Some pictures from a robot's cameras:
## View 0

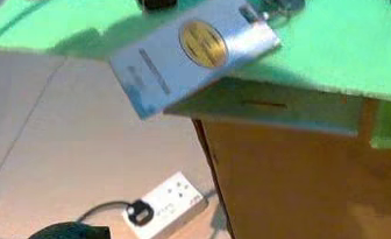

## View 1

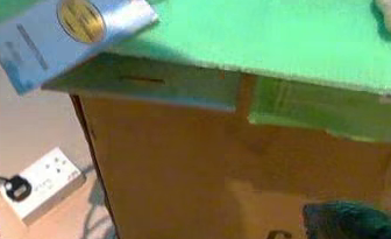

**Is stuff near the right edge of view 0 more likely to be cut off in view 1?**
no

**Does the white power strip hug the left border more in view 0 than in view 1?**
no

